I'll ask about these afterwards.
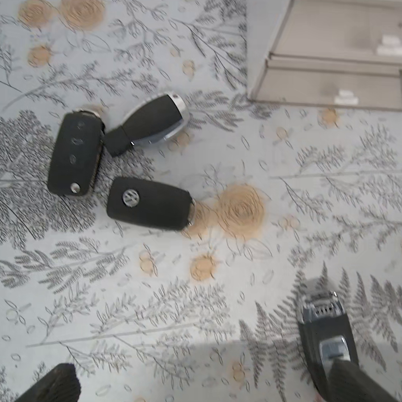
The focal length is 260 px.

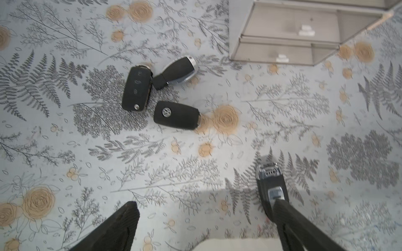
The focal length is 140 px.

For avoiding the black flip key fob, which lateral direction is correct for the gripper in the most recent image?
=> right
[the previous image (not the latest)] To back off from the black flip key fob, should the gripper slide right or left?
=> right
